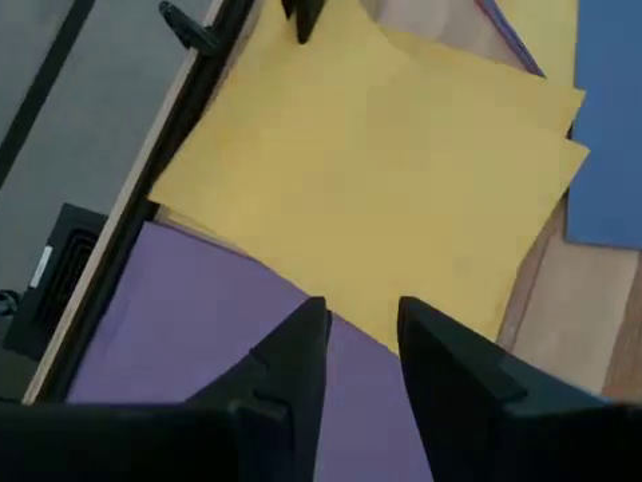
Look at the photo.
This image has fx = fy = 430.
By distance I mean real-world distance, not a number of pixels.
Estimate the distance that separates the spot at pixel [318, 358] and the spot at pixel [368, 102]. About 35.1cm, straight-line.
Range to the spot at pixel [531, 362]? That's 33.9cm.
What depth would a depth sensor at the camera report for the spot at pixel [368, 102]? Depth: 39.6cm.
Which sits further from the lens, the spot at pixel [90, 118] or the spot at pixel [187, 60]? the spot at pixel [90, 118]
Estimate the distance from the camera to the spot at pixel [34, 192]. 136.1cm or so.
Roughly how far is the spot at pixel [561, 249] from the spot at pixel [34, 192] in the actual scene? Best guess: 149.9cm.
Which sits further from the lens, the spot at pixel [561, 249] or the spot at pixel [318, 358]? The more distant is the spot at pixel [561, 249].
